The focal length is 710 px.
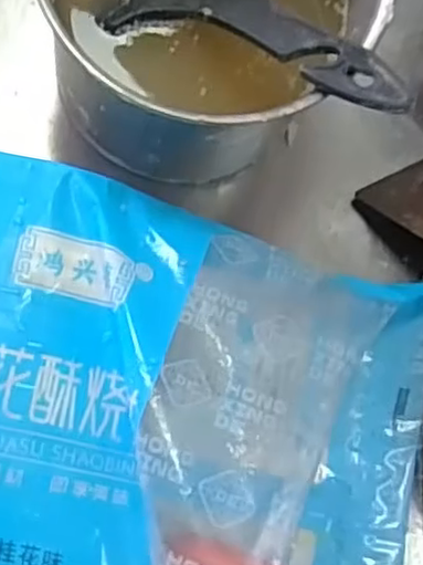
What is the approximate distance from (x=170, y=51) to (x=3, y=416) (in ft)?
0.61

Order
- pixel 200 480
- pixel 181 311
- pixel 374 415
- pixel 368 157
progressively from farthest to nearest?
pixel 368 157 → pixel 374 415 → pixel 181 311 → pixel 200 480

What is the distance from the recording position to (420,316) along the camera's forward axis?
0.39m

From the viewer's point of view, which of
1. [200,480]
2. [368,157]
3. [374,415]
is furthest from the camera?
[368,157]

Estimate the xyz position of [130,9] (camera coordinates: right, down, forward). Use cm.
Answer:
(-3.9, -12.8, 34.5)

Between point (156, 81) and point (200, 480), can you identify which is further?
point (156, 81)

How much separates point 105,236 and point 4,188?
0.173 ft

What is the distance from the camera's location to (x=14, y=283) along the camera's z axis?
1.030 ft

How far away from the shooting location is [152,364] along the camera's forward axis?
0.30 meters

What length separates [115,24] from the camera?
34.3 centimetres

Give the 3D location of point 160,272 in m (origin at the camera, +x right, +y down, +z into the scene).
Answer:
(-0.024, -0.004, 0.326)

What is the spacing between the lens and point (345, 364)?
0.33 meters

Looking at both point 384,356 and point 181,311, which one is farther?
point 384,356

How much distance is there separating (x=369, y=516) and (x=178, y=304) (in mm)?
154

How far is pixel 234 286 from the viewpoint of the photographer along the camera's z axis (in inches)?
13.14

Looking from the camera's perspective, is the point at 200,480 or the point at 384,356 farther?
the point at 384,356

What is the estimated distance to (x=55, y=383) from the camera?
306 millimetres

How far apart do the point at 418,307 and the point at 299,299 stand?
0.258 feet

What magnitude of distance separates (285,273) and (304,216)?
0.07 m

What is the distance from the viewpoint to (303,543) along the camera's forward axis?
0.37 metres

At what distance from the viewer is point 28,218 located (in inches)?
12.70

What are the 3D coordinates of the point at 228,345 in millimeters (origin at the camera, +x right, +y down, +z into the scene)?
(7, 28, 318)

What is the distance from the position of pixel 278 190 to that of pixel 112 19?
0.13 metres
